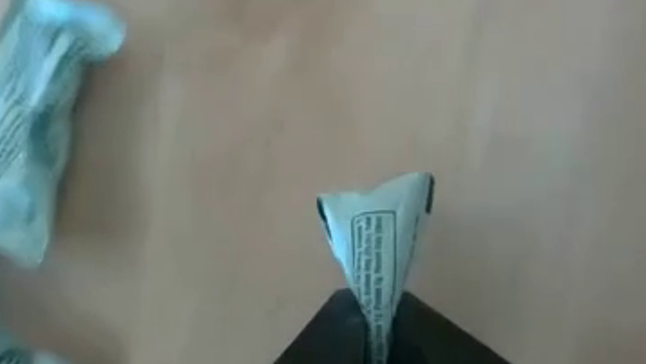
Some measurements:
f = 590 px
i need the depth for point (465, 80)
Answer in m. Roughly is fine.
0.12
depth of point (87, 69)
Answer in m. Roughly is fine.
0.12
Looking at this photo, what's the depth of point (82, 109)? Answer in m. Roughly is fine.
0.12
Quick check: how far is point (91, 234) from point (196, 84)? Answer in m. Roughly is fine.
0.04
Please tell me the depth of point (498, 151) as seen from the camera. Answer in m. Roughly is fine.
0.11
Give me the depth of point (509, 162). Answer in m. Roughly is fine.
0.11
